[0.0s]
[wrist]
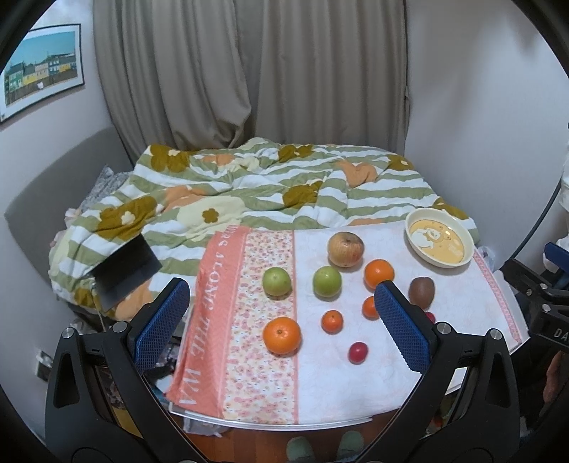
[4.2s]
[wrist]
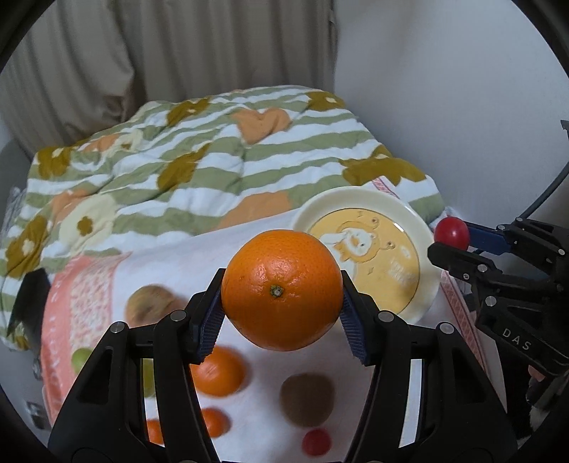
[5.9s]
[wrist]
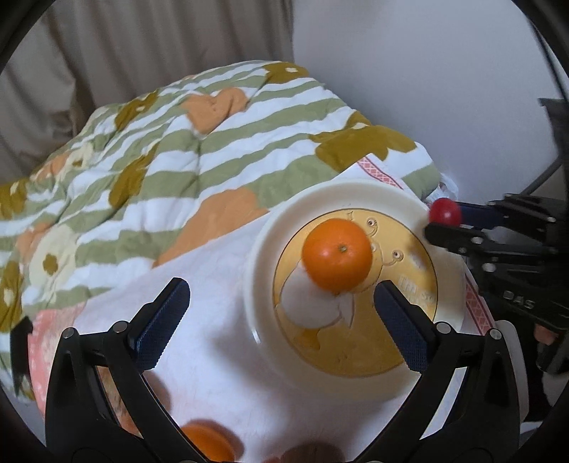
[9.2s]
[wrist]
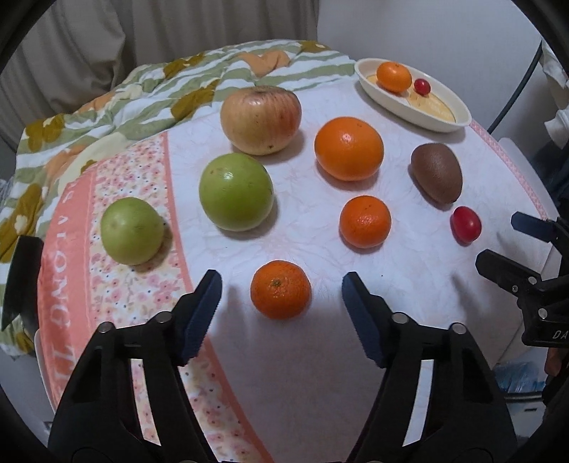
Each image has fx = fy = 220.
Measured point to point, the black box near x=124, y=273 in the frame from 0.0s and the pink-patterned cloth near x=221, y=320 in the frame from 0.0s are fifty-six centimetres apart.
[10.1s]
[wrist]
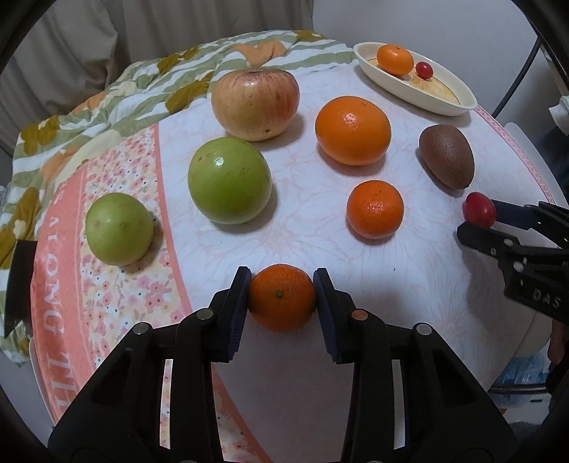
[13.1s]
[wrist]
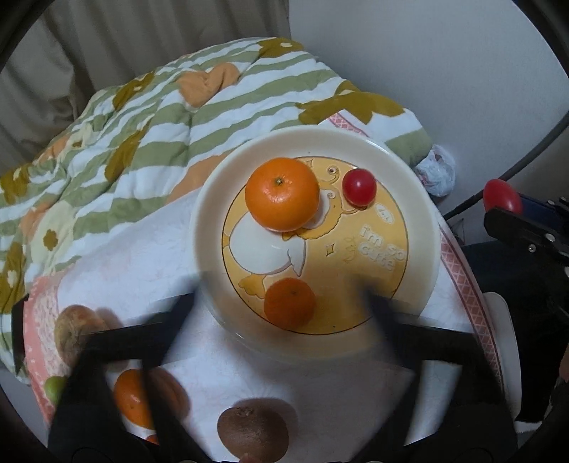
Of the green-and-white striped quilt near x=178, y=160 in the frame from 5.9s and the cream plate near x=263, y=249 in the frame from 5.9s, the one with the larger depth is the green-and-white striped quilt.
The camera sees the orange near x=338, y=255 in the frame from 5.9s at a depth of fifteen centimetres.
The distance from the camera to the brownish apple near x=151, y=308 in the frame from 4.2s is seventeen centimetres.
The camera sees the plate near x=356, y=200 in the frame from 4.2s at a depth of thirty centimetres.
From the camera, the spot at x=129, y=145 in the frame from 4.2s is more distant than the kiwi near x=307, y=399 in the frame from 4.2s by sixty centimetres.
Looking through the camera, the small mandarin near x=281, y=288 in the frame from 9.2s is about twelve centimetres away.
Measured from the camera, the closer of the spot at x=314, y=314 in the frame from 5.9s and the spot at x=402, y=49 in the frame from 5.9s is the spot at x=314, y=314 in the frame from 5.9s.
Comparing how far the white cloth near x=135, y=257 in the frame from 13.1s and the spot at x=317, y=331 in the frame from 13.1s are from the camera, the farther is the white cloth near x=135, y=257 in the frame from 13.1s.
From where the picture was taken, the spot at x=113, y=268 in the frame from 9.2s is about fifteen centimetres away.
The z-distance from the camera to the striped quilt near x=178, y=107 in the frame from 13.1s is fifty-one centimetres.
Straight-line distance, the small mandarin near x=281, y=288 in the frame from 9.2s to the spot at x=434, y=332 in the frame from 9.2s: eight centimetres.
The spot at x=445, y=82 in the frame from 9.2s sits fifty-five centimetres from the camera.
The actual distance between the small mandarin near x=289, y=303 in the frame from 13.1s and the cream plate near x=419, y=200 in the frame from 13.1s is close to fourteen centimetres.
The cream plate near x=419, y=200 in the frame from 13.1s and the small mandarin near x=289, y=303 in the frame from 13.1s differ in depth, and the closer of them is the small mandarin.
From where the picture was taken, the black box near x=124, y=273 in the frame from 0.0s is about sixty-four centimetres away.
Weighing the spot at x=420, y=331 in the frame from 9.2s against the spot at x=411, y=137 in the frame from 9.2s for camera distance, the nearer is the spot at x=420, y=331 in the frame from 9.2s.
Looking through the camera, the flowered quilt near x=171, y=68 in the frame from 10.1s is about seventy-one centimetres away.
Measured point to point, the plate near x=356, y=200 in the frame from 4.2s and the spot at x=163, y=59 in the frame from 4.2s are one hundred twenty-two centimetres apart.
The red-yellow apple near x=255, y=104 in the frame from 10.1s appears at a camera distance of fourteen centimetres.
